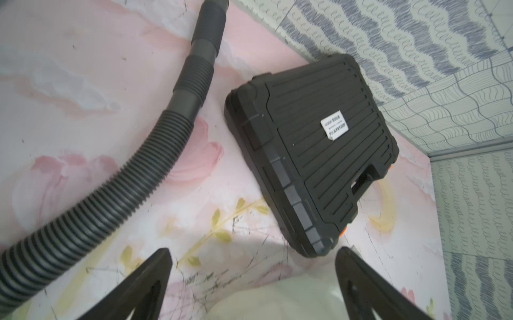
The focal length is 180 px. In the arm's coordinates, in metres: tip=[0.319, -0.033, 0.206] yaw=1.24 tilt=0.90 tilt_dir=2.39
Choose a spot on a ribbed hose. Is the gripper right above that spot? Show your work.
Ribbed hose: at (169, 139)
Spot straight below the gripper: (192, 235)
Error right in the image ≈ -0.047 m
Error up in the image ≈ 0.110 m
Image right, in the arm's axes = (cos(yaw), sin(yaw)) = (cos(1.24), sin(1.24)) = (0.325, 0.946)
Image up, in the arm's axes = (-sin(yaw), cos(yaw)) = (-0.946, 0.325)
Move = error right × image right + error up × image up = -0.047 × (0.325, 0.946) + 0.110 × (-0.946, 0.325) = (-0.119, -0.009) m
Goal = tip + move = (0.319, -0.033) + (-0.119, -0.009) = (0.200, -0.042) m
Distance to move = √((-0.119)² + (-0.009)²) = 0.119 m
Lined up (within 0.02 m)? 0.119 ≥ 0.02, so no
